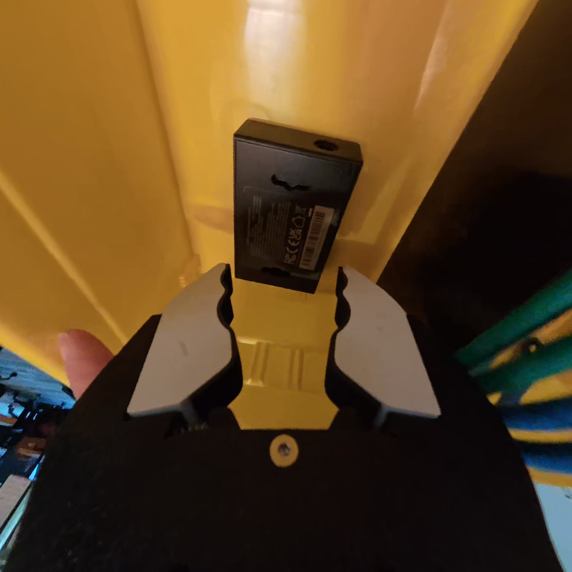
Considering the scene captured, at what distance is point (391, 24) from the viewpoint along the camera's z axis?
0.083 m

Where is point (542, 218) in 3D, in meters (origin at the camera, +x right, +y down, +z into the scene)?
(0.066, -0.017, 0.061)

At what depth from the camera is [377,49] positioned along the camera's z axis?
87 mm

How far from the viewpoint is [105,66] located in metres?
0.081

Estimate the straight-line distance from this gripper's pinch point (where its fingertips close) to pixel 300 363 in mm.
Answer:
62

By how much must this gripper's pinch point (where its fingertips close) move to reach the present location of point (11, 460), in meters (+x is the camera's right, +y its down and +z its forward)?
(-2.430, 1.556, 1.983)

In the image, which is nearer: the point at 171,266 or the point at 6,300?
the point at 6,300

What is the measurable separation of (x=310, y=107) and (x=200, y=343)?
0.346 feet

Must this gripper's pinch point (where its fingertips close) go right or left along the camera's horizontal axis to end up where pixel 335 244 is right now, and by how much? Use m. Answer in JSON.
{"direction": "right", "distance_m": 0.032}

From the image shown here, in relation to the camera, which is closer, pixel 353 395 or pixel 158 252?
pixel 353 395

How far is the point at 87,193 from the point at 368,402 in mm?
114

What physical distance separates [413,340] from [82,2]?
0.144 meters

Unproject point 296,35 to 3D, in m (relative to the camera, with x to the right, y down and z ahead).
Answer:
(0.004, -0.092, 0.087)

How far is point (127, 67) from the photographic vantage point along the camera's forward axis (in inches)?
3.51

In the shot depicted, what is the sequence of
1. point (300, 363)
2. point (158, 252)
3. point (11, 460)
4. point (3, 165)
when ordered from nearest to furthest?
point (3, 165)
point (158, 252)
point (300, 363)
point (11, 460)

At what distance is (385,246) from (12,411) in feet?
19.845

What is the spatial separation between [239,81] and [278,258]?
81 mm

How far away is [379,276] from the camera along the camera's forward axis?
0.538 ft

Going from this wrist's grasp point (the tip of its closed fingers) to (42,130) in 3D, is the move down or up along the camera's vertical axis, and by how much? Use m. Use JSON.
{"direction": "up", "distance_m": 0.033}

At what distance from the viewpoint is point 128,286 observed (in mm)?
116

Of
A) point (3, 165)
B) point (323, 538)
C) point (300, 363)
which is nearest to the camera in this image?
point (323, 538)

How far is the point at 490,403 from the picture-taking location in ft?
0.201

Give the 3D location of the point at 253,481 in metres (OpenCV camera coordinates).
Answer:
(-0.006, 0.036, 0.045)

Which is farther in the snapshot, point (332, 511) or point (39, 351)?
point (39, 351)

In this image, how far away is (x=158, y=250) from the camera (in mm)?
133

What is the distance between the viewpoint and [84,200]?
0.084 metres
